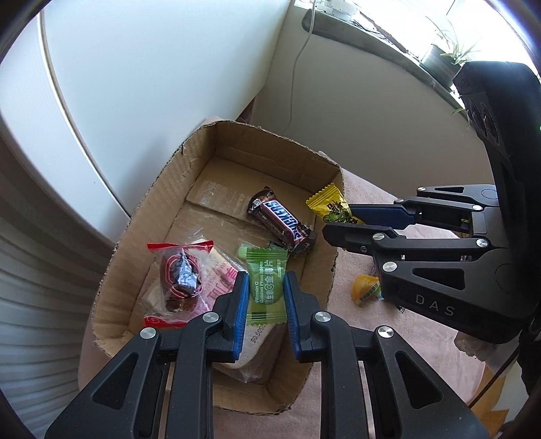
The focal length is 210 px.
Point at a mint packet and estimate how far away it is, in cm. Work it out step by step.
Pixel: (265, 262)
Edge pixels: (266, 248), (267, 324)
Apparent size = sqrt((267 - 266)^2 + (324 - 248)^2) = 76 px
True size: about 4.6 cm
Depth = focal length * true size / apparent size = 210 * 4.6 / 76 = 12.7 cm
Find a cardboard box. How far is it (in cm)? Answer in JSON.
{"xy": [205, 186], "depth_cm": 23.5}
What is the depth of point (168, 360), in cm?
6.1
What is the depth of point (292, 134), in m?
0.721
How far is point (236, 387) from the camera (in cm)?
14.1
